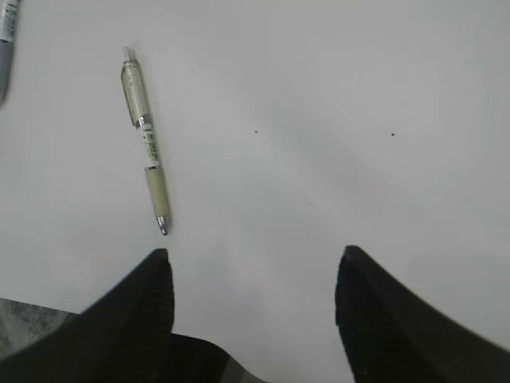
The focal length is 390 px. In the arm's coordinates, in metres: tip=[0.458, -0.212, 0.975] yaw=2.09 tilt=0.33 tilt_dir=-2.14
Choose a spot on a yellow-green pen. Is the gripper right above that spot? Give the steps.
Yellow-green pen: at (145, 140)
Spot straight below the gripper: (286, 176)
Error right in the picture ≈ -0.110 m
Error up in the picture ≈ 0.028 m
Picture right, in the arm's axes = (cos(yaw), sin(yaw)) = (cos(2.09), sin(2.09)) = (-0.496, 0.868)
Picture up, in the arm's axes = (-sin(yaw), cos(yaw)) = (-0.868, -0.496)
Move = error right * picture right + error up * picture up = -0.110 * (-0.496, 0.868) + 0.028 * (-0.868, -0.496) = (0.030, -0.109) m
New position = tip + move = (0.458, -0.212) + (0.030, -0.109) = (0.488, -0.321) m
Distance to move = sqrt(0.030^2 + (-0.109)^2) = 0.113 m
Lined up (within 0.02 m)? 0.113 >= 0.02, so no
